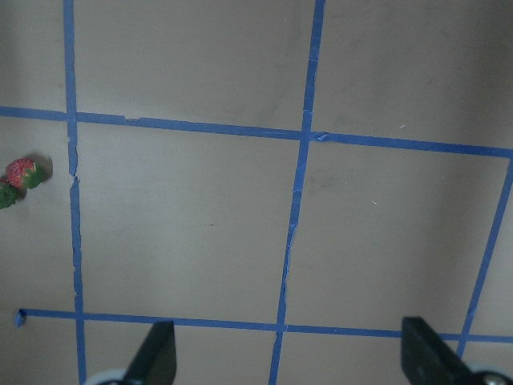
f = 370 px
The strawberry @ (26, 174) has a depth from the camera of 37.1 cm.
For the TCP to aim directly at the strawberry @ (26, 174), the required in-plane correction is 24.6 cm left and 5.5 cm up.
